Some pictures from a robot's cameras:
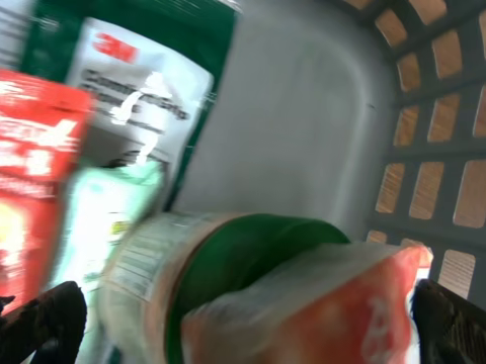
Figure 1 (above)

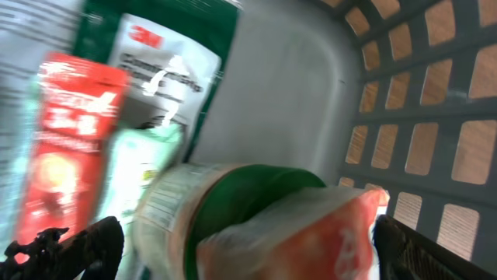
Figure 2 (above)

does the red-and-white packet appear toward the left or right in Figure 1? left
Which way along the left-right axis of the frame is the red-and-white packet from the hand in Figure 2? left
